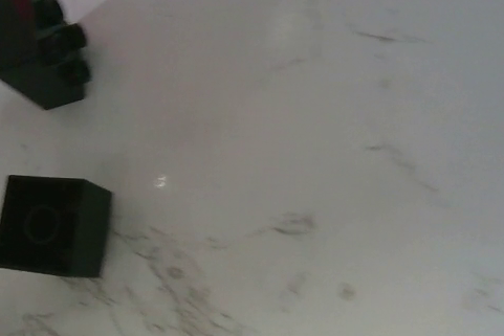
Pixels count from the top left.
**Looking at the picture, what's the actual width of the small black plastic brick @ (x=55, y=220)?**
The width of the small black plastic brick @ (x=55, y=220) is 1.4 in.

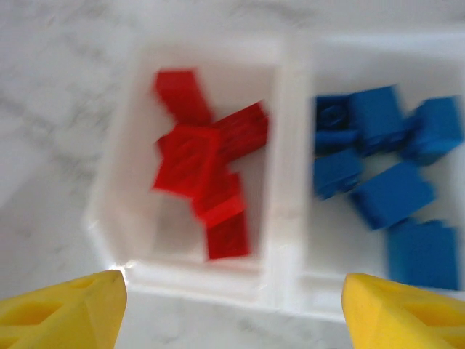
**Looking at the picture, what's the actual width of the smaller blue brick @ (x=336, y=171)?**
The width of the smaller blue brick @ (x=336, y=171) is 1.4 in.

